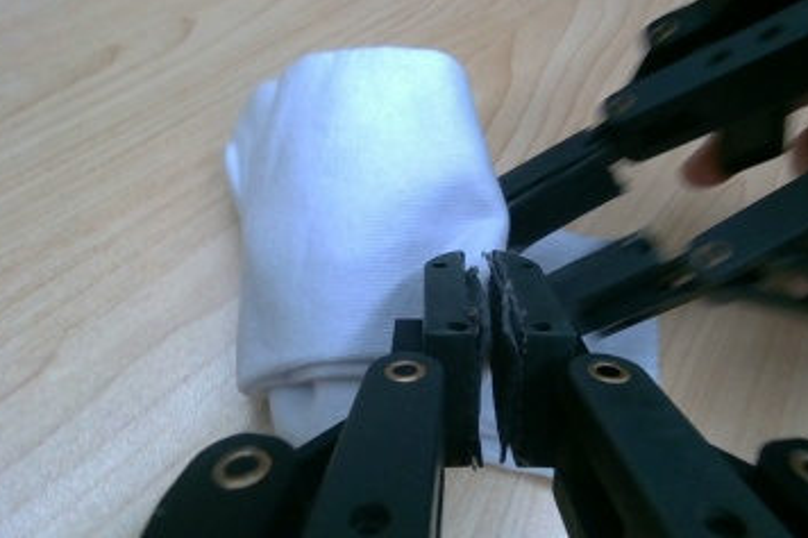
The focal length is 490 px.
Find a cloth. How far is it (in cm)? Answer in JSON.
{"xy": [366, 194], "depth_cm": 9.6}
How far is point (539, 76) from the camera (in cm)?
23.8
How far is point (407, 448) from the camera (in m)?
0.056
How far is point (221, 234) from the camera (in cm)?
15.3
